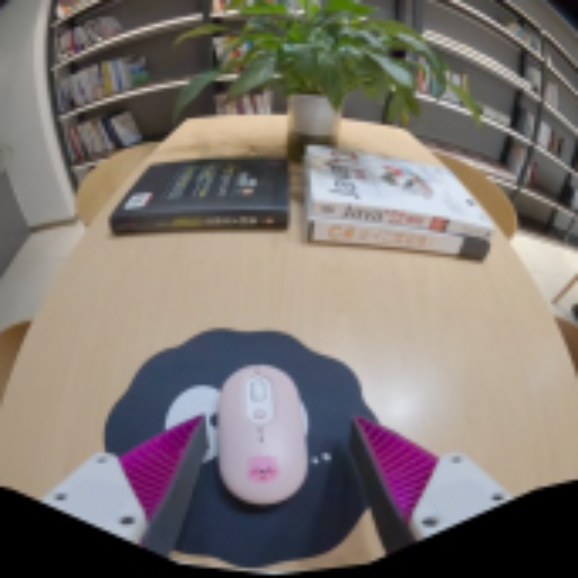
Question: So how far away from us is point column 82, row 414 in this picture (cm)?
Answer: 19.4 centimetres

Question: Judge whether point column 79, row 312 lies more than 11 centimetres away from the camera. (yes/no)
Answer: Yes

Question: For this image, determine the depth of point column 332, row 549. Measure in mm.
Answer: 142 millimetres

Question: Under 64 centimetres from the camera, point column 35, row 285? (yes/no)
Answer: No

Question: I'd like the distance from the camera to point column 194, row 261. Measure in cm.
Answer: 32.7 centimetres

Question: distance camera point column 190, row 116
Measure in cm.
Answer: 168.7 centimetres

